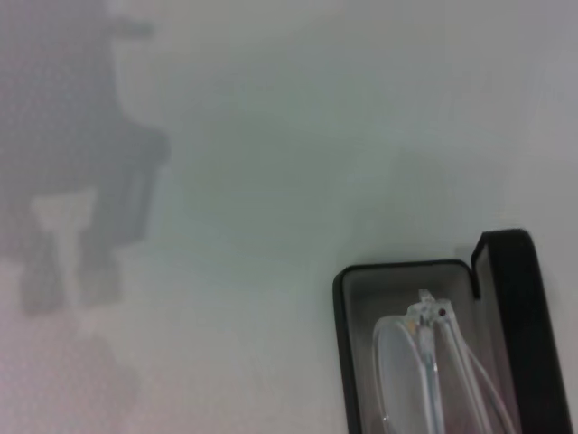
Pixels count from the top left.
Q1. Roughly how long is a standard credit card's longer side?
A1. About 8.6 cm

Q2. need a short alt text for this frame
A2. Clear glasses in an open black case

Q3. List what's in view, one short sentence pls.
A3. A pale surface with shadows on it, and a black-edged case with a grey interior holding what look like folded clear glasses.

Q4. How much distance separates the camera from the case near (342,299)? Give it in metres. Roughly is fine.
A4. 0.26 meters

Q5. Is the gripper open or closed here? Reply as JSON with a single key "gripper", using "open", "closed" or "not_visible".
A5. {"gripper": "not_visible"}

